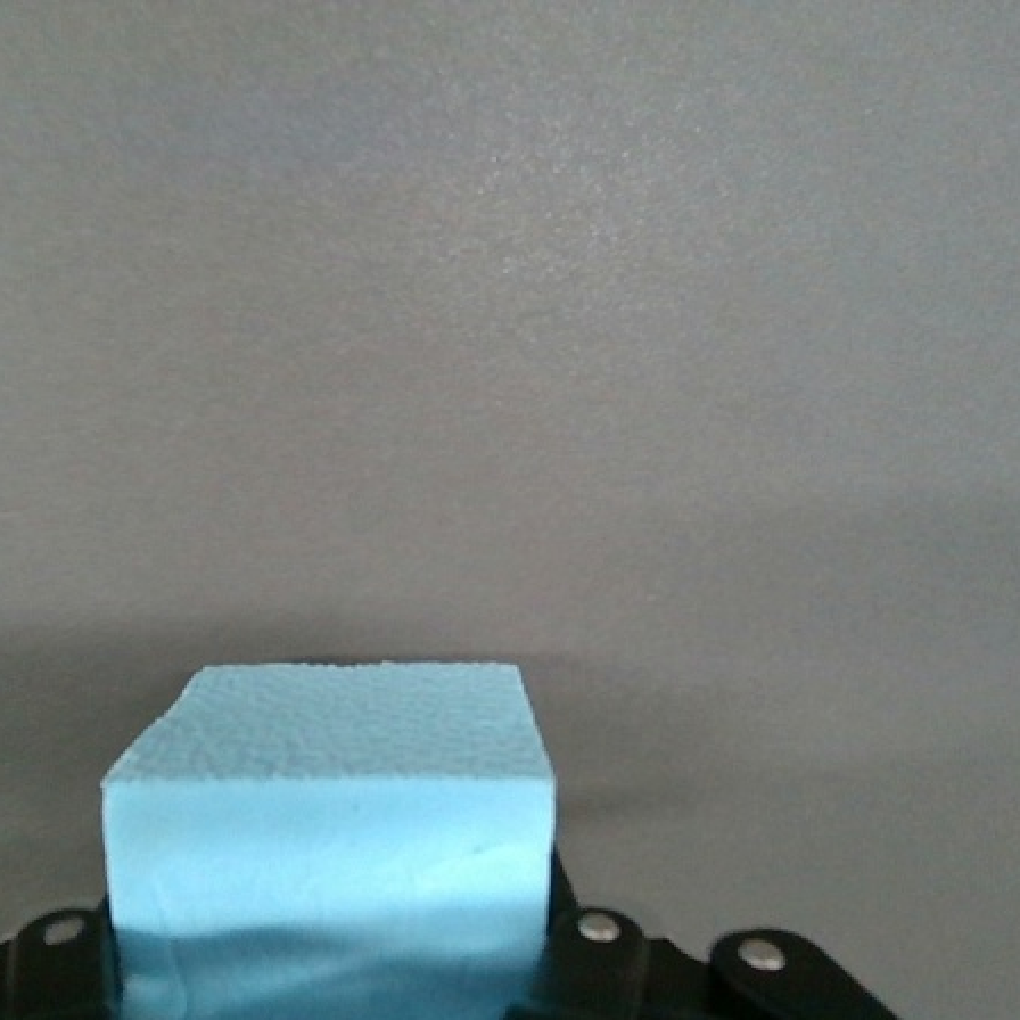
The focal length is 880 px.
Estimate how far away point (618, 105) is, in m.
0.17
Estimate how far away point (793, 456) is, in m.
0.18
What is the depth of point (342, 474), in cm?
17.8
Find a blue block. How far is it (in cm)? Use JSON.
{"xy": [328, 836], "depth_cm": 11.8}
